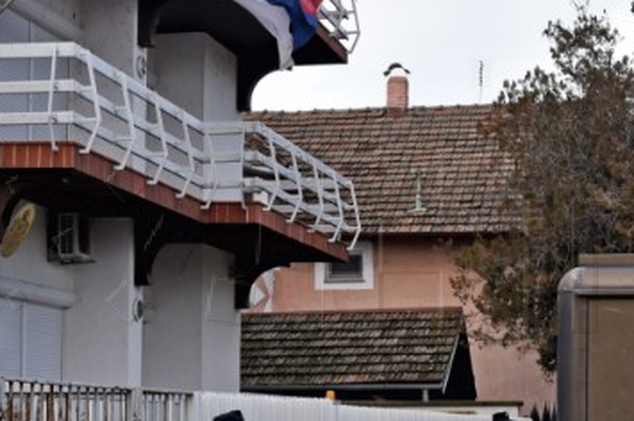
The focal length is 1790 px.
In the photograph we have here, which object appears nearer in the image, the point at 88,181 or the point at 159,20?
the point at 88,181

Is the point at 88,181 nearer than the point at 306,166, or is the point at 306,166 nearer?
the point at 88,181

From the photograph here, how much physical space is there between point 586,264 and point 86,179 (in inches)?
315

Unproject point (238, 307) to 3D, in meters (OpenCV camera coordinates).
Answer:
(-1.08, 1.34, 24.79)

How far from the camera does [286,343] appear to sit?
31.2 m

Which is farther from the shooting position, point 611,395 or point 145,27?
point 145,27

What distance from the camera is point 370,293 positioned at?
35731 mm

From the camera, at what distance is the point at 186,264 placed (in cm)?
2390

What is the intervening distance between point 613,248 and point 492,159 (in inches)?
321

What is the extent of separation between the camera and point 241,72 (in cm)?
2547

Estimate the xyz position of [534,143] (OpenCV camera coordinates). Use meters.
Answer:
(3.49, -1.08, 28.61)

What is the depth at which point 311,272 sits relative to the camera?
36346mm

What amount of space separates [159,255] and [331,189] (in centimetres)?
817

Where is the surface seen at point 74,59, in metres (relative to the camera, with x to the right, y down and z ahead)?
(-2.47, -1.54, 18.53)

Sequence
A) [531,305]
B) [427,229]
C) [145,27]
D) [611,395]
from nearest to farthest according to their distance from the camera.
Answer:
[611,395], [145,27], [531,305], [427,229]

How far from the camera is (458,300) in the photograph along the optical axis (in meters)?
35.1

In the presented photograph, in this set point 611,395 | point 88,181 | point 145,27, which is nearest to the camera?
point 611,395

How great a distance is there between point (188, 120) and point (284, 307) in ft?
55.4

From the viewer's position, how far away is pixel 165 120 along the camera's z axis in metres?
22.4

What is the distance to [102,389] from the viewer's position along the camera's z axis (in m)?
10.9

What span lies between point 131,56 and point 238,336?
5.98 meters

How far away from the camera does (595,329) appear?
1007cm

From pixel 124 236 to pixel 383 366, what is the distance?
10513mm
